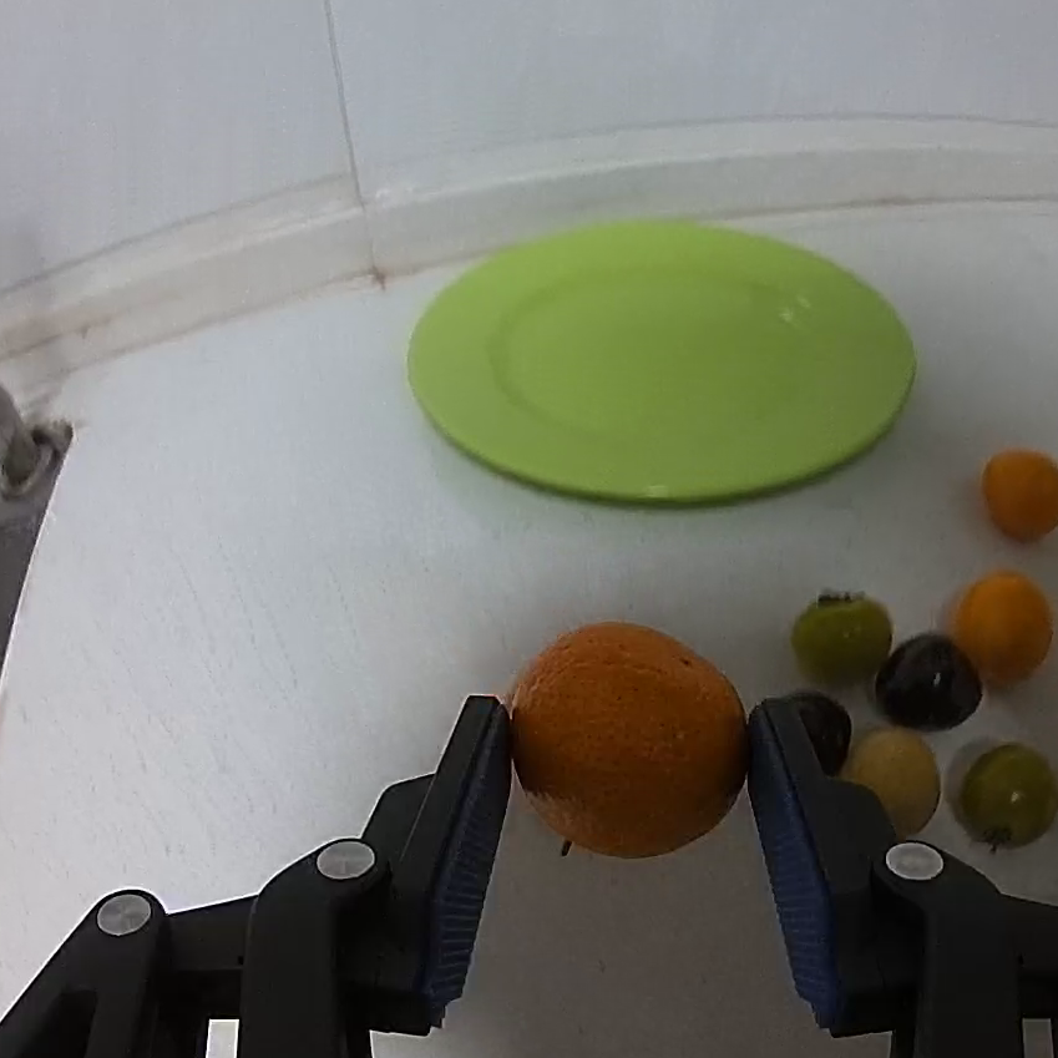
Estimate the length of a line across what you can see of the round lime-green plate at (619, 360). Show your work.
Actual span ≈ 21.6 cm
Edge pixels: (408, 361), (914, 361)
Span in pixels = 914 − 408 = 506 px
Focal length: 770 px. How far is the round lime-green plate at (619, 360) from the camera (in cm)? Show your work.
Distance from the camera = focal length × actual span ÷ span in pixels = 770 × 21.6 ÷ 506 = 32.9 cm
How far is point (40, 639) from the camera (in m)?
0.23
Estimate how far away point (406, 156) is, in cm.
38.5
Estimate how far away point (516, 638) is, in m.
0.23
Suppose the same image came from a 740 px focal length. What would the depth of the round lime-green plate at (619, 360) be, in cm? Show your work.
Distance from the camera = focal length × actual span ÷ span in pixels = 740 × 21.6 ÷ 506 = 31.6 cm
